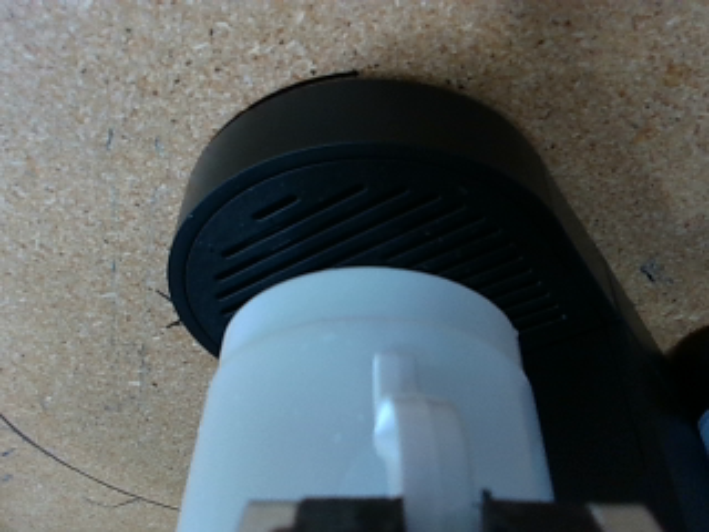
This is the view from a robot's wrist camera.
the spot at (384, 260) depth estimate: 0.19 metres
dist the spot at (271, 138) to the spot at (548, 174): 0.08 metres
the spot at (681, 289) z-depth: 0.25 metres
lens-to-spot at (645, 499) distance: 0.18 metres
depth at the spot at (548, 174): 0.20 metres
sensor-to-spot at (366, 189) distance: 0.17 metres
the spot at (271, 138) z distance from camera: 0.17 metres
the spot at (220, 222) camera distance: 0.18 metres
